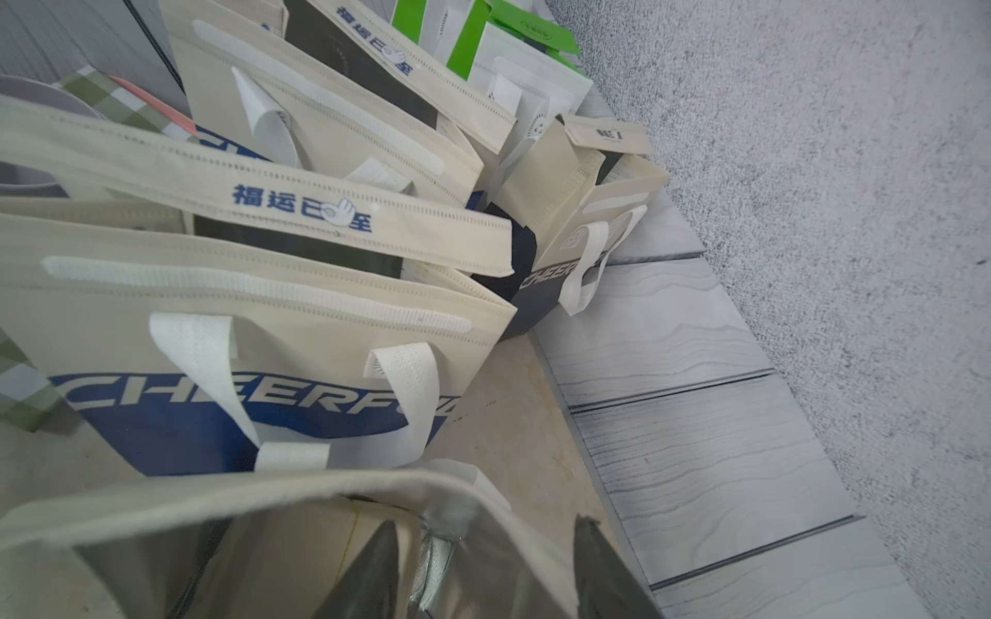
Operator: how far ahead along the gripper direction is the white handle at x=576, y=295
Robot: About 24.9 cm.
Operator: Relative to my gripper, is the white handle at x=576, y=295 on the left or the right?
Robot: Right.
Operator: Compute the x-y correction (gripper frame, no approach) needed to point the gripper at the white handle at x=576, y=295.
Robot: 8.1 cm right, 3.4 cm down.
